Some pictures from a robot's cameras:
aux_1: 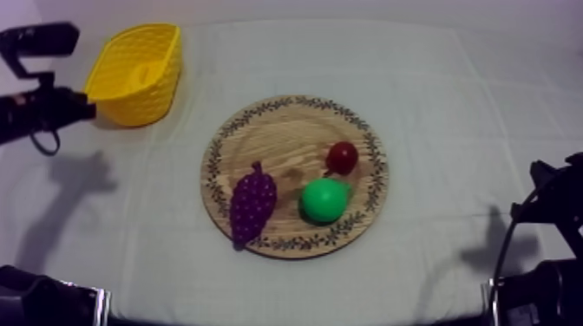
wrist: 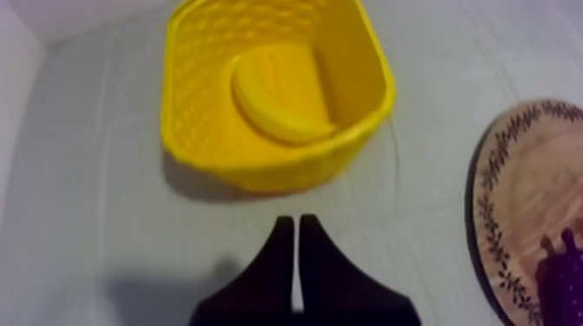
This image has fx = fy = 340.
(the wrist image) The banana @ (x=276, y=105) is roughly 10 cm across.
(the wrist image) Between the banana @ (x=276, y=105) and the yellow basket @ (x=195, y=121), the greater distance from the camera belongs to the banana.
